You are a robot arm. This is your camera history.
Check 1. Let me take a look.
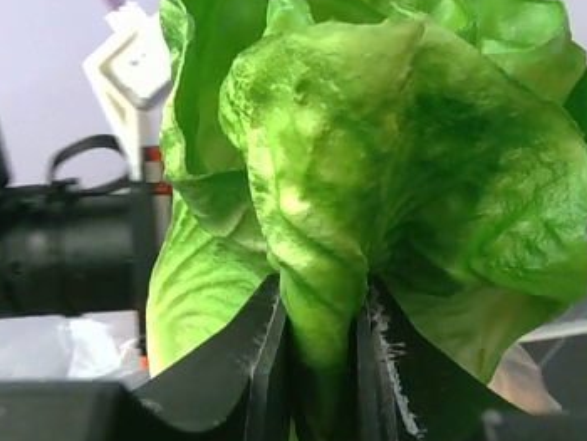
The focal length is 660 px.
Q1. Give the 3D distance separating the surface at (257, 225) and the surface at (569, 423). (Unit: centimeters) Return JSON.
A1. {"estimate_cm": 10.0}

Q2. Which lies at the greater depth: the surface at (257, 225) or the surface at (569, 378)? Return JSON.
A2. {"estimate": "surface at (569, 378)"}

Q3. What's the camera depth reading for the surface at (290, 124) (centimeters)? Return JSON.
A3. {"estimate_cm": 9.8}

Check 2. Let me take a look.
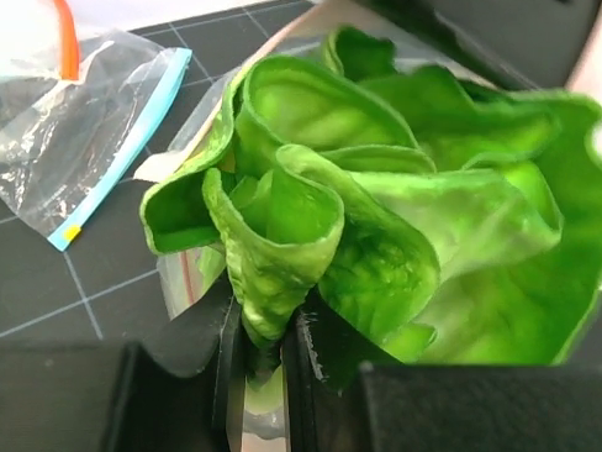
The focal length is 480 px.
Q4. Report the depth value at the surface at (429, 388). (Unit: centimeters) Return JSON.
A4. {"estimate_cm": 3.3}

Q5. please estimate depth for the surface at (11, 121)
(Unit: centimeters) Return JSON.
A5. {"estimate_cm": 41.6}

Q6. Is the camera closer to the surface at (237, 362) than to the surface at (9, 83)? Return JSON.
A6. {"estimate": true}

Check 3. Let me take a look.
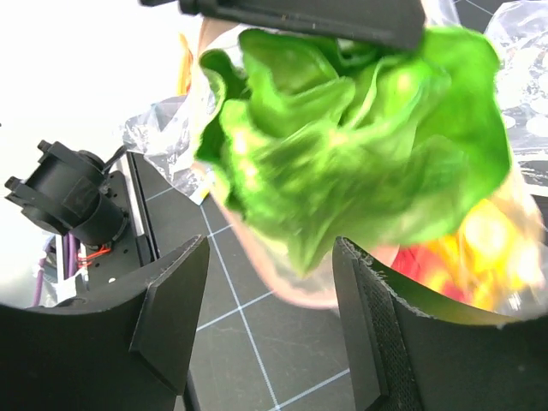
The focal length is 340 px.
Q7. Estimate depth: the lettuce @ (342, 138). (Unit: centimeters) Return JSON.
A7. {"estimate_cm": 12.4}

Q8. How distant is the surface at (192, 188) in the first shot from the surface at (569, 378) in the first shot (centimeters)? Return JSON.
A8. {"estimate_cm": 46.6}

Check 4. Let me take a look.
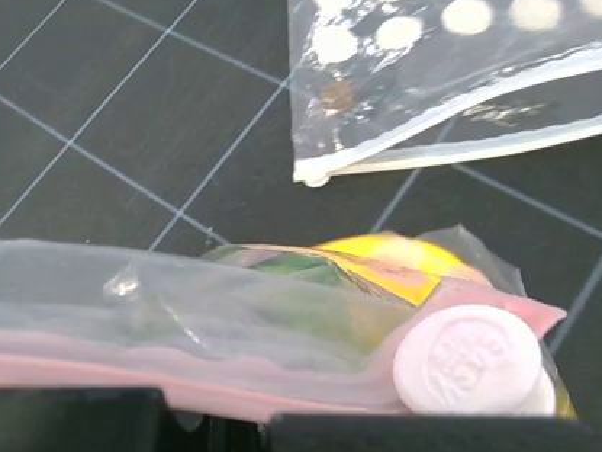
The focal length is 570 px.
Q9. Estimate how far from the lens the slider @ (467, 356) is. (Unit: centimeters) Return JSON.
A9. {"estimate_cm": 6.7}

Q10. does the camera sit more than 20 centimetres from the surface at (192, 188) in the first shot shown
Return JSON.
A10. {"estimate": false}

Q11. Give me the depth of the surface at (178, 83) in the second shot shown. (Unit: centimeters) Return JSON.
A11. {"estimate_cm": 50.2}

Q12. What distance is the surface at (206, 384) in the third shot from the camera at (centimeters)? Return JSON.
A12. {"estimate_cm": 33.5}

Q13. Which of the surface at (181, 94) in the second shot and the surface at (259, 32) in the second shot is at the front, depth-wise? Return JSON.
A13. {"estimate": "surface at (181, 94) in the second shot"}

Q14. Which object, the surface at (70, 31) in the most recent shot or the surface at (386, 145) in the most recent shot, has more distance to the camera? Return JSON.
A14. {"estimate": "surface at (70, 31) in the most recent shot"}

